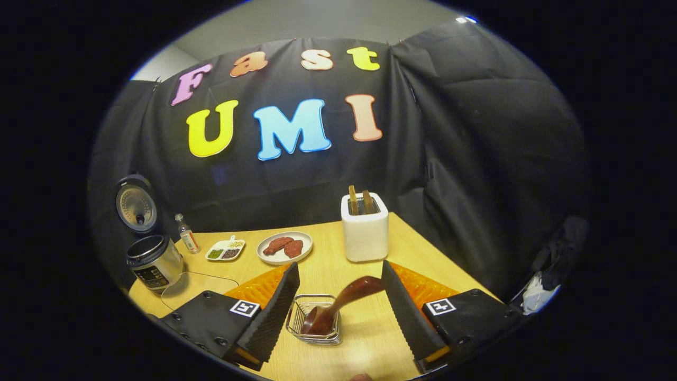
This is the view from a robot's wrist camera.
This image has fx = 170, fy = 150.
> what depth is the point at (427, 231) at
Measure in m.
0.825
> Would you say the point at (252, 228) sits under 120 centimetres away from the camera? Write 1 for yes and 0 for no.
1
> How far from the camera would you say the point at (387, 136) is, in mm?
881
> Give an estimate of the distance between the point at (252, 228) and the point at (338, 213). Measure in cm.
47.6
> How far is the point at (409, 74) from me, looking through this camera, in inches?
29.3
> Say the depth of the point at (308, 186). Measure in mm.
835
